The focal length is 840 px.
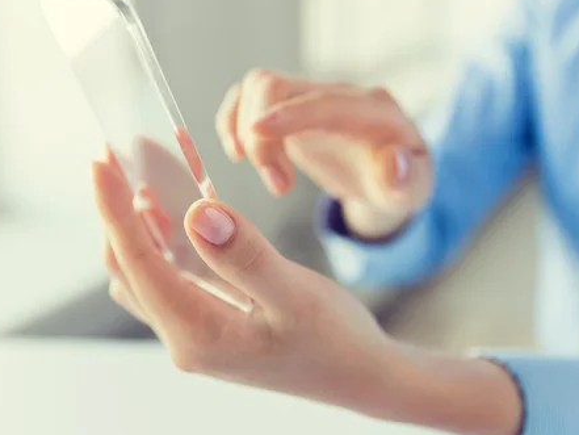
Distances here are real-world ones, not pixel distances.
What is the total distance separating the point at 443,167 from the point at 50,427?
15.9 inches

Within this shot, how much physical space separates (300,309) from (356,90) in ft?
0.69

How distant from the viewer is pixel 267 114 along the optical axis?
449mm

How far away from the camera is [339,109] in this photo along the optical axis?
1.59ft

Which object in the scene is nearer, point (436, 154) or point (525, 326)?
point (436, 154)

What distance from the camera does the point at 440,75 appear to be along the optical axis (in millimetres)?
1556

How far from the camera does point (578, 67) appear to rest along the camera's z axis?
720 mm

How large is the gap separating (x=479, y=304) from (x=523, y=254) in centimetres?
16

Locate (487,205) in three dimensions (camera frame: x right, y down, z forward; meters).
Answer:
(0.19, -0.01, 0.81)

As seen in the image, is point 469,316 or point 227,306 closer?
point 227,306

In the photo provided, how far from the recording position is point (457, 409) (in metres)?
0.40

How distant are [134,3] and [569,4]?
1.31 feet

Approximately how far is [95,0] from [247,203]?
0.75 metres

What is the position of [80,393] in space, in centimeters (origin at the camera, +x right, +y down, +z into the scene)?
(-15, 12, 59)

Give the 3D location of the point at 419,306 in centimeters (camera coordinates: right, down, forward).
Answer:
(24, 17, 155)

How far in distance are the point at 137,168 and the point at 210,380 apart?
0.67ft

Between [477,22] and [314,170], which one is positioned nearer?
[314,170]

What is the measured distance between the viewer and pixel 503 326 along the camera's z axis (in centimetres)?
160

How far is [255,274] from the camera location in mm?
317

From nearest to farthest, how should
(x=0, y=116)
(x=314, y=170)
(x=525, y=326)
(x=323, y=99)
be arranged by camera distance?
(x=323, y=99)
(x=314, y=170)
(x=0, y=116)
(x=525, y=326)

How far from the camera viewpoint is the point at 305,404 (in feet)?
1.86

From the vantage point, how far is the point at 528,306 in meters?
1.65

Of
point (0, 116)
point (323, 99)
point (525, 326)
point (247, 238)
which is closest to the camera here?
point (247, 238)
